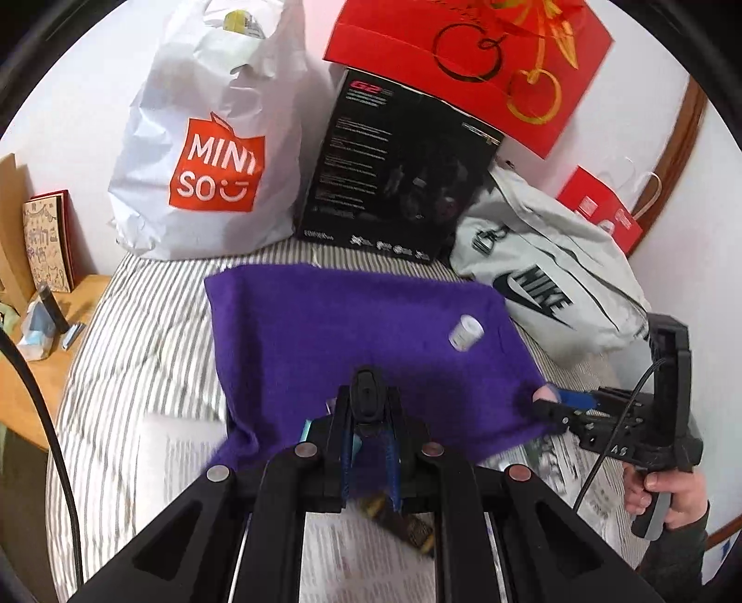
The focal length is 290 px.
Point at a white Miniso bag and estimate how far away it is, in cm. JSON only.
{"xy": [204, 181], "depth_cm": 19.8}
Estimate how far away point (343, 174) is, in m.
0.30
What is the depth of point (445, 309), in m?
0.36
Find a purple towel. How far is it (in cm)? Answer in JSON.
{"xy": [292, 329], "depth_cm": 26.6}
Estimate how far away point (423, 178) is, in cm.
31.4
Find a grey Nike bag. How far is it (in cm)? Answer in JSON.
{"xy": [562, 277], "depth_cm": 33.6}
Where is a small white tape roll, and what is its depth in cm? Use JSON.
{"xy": [467, 331], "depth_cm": 30.4}
